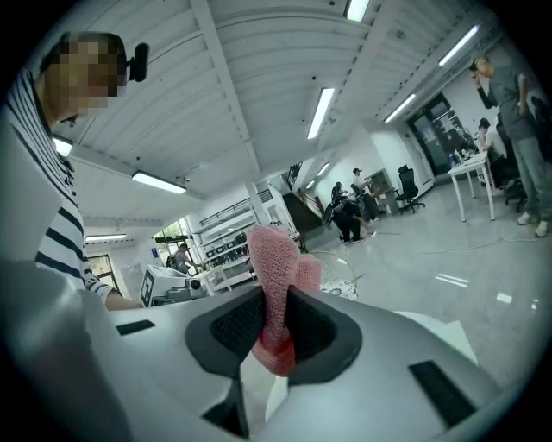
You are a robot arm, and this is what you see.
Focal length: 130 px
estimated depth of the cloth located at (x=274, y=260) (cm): 10
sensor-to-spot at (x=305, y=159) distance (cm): 368
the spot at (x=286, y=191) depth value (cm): 523
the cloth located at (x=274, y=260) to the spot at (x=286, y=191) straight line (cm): 531
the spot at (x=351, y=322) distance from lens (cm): 5
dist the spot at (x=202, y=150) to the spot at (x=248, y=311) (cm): 272
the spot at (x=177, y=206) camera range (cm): 321
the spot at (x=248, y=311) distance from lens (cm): 8
